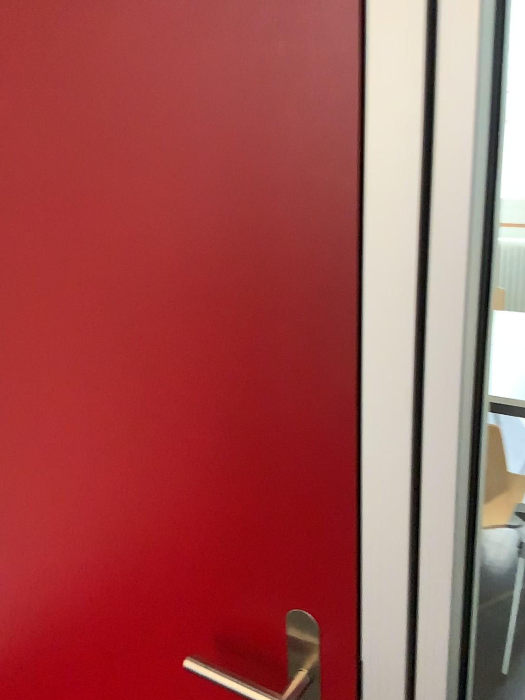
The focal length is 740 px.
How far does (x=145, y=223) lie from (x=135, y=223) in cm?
1

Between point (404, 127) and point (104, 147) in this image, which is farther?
point (104, 147)

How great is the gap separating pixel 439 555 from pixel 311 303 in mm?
259

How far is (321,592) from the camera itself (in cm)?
77

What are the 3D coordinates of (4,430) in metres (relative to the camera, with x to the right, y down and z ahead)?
(-0.35, 0.11, 0.99)

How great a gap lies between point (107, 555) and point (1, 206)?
453mm

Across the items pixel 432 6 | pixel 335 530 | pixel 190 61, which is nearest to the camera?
pixel 432 6

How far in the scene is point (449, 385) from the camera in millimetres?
641

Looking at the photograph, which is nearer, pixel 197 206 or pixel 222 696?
pixel 197 206

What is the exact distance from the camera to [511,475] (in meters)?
2.26

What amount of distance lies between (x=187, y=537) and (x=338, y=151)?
469mm

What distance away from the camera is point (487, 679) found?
237 centimetres

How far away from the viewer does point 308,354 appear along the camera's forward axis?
70cm

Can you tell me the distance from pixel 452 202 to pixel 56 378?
525 millimetres

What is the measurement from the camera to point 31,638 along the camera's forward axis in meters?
1.09

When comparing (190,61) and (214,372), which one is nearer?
(190,61)

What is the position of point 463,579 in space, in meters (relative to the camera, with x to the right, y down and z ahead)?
(0.19, 0.21, 0.69)

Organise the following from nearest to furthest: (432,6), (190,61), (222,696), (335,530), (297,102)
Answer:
1. (432,6)
2. (297,102)
3. (190,61)
4. (335,530)
5. (222,696)

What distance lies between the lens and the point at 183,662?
88 cm

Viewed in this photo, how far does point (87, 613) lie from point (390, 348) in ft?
2.01

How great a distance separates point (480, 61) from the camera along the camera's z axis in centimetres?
57

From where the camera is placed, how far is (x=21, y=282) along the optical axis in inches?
34.8

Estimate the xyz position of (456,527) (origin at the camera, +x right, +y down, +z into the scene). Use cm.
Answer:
(17, 16, 66)
